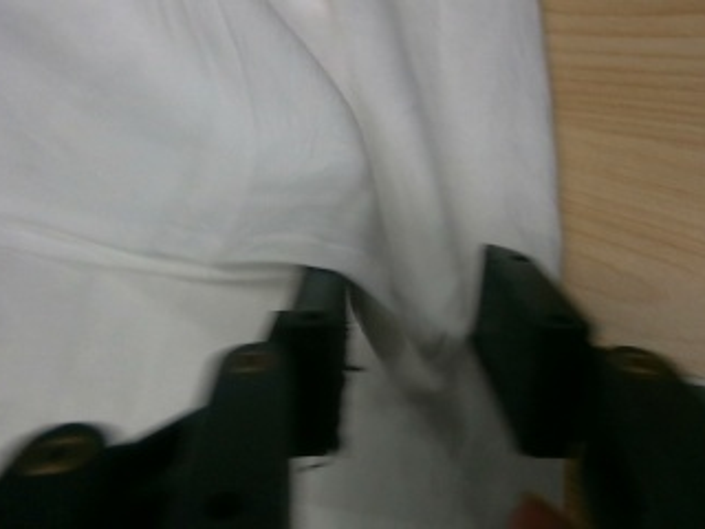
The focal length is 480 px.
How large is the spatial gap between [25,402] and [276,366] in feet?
0.476

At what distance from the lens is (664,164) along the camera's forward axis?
0.136 m

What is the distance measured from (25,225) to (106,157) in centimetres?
3.9

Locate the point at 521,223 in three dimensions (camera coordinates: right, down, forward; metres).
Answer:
(0.041, -0.010, 0.115)

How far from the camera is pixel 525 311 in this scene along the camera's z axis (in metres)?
0.076

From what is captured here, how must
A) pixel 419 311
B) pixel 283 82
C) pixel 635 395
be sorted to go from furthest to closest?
pixel 283 82
pixel 419 311
pixel 635 395

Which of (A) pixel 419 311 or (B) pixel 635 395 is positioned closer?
(B) pixel 635 395

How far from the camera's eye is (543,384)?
7.4 centimetres

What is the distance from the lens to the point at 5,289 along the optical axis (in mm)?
176

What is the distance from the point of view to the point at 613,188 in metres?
0.139

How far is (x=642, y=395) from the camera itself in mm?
61

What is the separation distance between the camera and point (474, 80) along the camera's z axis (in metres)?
0.133

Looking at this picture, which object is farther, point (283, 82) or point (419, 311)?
point (283, 82)

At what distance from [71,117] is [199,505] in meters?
0.189

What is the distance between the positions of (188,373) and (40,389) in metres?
0.059

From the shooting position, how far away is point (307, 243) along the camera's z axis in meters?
0.133

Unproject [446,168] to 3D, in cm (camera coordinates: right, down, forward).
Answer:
(2.4, -2.5, 12.2)

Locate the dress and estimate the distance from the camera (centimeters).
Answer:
(430, 318), 11.4 centimeters
